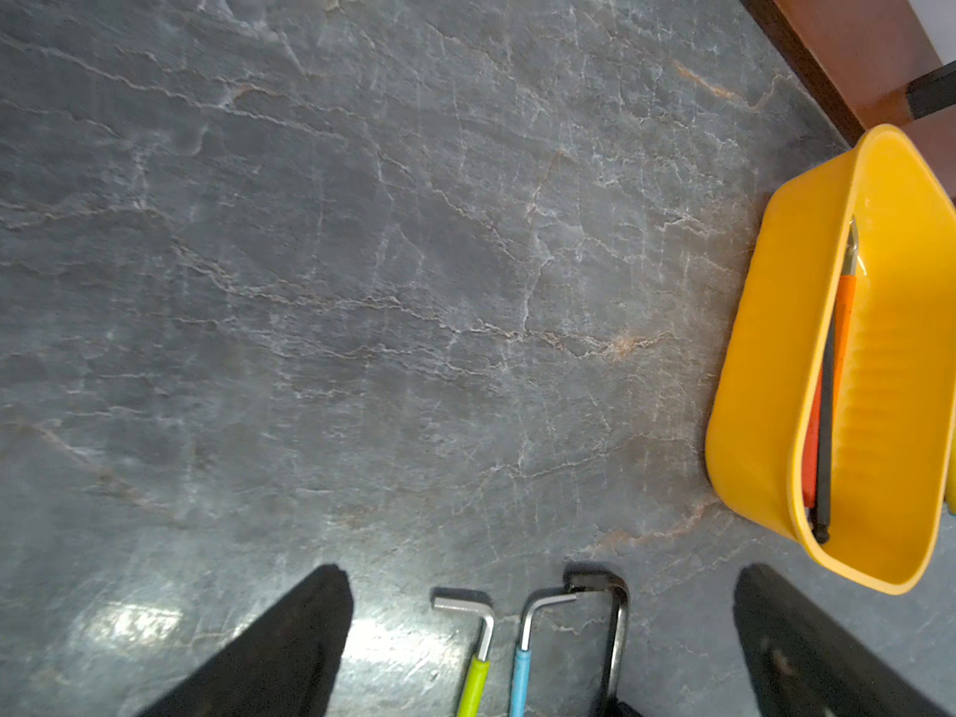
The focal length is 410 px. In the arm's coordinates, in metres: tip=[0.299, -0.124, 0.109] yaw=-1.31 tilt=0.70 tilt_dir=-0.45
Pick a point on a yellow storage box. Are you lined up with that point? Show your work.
Yellow storage box: pixel (878, 184)
Spot straight below the gripper: (431, 488)
Gap right in the picture ≈ 0.286 m
Gap up in the picture ≈ 0.165 m
Picture right, in the arm's axes = (cos(yaw), sin(yaw)) = (cos(-1.31), sin(-1.31)) = (0.258, -0.966)
Picture up, in the arm's axes = (-sin(yaw), cos(yaw)) = (0.966, 0.258)
Move = gap right * picture right + gap up * picture up = 0.286 * (0.258, -0.966) + 0.165 * (0.966, 0.258) = (0.233, -0.234) m
Goal = tip + move = (0.299, -0.124) + (0.233, -0.234) = (0.532, -0.358) m
Distance to move = sqrt(0.233^2 + (-0.234)^2) = 0.330 m
Lined up (within 0.02 m)? 0.330 >= 0.02, so no
